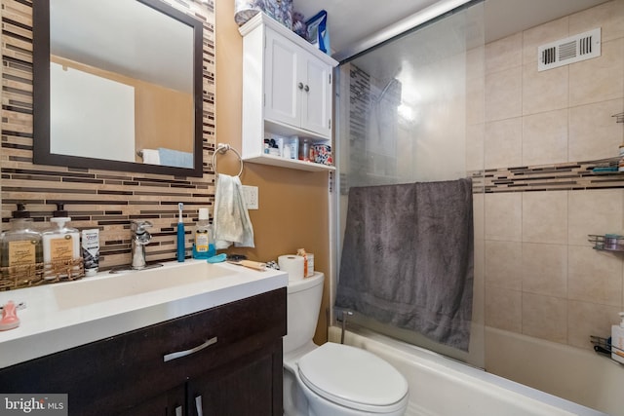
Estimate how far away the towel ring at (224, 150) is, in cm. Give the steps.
Endpoints: (217, 143), (217, 174)
Real size ≈ 14.3 cm
Size in pixels = 174 − 143 = 31 px
Focal length ≈ 260 px
Depth = focal length × real size ÷ size in pixels = 260 × 14.3 ÷ 31 = 119.9 cm
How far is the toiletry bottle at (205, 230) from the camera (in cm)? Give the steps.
Endpoints: (204, 208), (204, 259)
Real size ≈ 21.6 cm
Size in pixels = 259 − 208 = 51 px
Depth = focal length × real size ÷ size in pixels = 260 × 21.6 ÷ 51 = 110.1 cm
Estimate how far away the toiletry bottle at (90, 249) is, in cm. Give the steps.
Endpoints: (90, 228), (90, 275)
Real size ≈ 15.1 cm
Size in pixels = 275 − 228 = 47 px
Depth = focal length × real size ÷ size in pixels = 260 × 15.1 ÷ 47 = 83.5 cm
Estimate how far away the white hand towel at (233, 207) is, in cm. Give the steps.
Endpoints: (221, 173), (226, 248)
Real size ≈ 34.3 cm
Size in pixels = √((226 − 221)² + (248 − 173)²) = 75 px
Depth = focal length × real size ÷ size in pixels = 260 × 34.3 ÷ 75 = 118.9 cm
